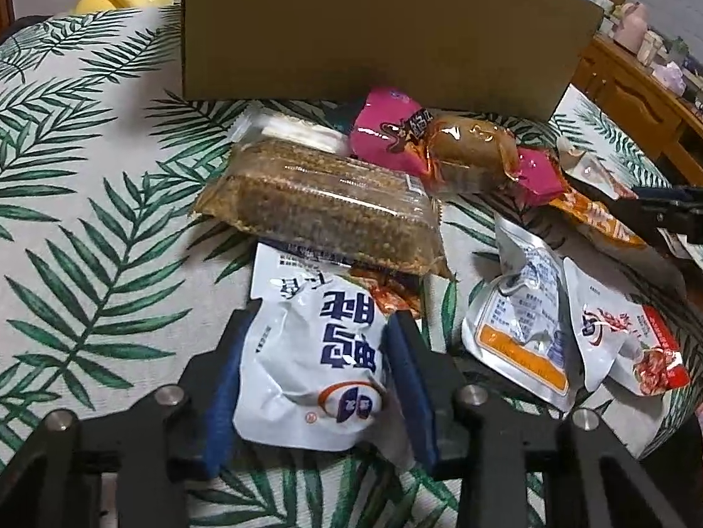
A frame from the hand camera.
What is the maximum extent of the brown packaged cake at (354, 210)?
8.8 centimetres.
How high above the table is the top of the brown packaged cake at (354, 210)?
2.5 centimetres.
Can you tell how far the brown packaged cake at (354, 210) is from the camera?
14.1 centimetres.
